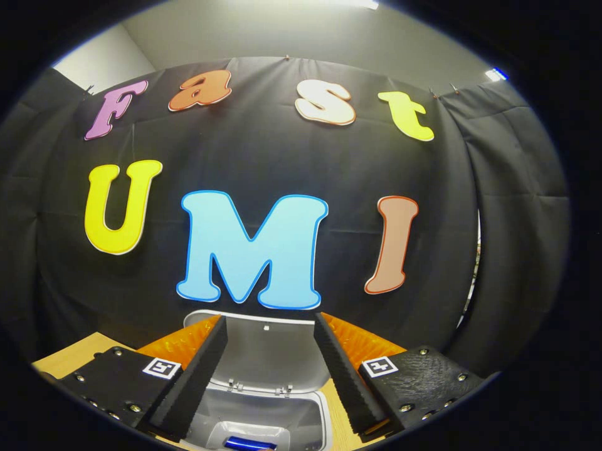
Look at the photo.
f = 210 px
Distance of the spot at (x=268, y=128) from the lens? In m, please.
~0.454m

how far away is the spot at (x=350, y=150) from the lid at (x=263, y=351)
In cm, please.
~51.4cm

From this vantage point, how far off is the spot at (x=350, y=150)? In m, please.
~0.481m

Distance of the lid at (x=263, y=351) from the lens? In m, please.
~0.182m

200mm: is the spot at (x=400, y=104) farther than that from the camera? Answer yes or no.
yes

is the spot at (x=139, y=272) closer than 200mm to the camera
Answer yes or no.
no

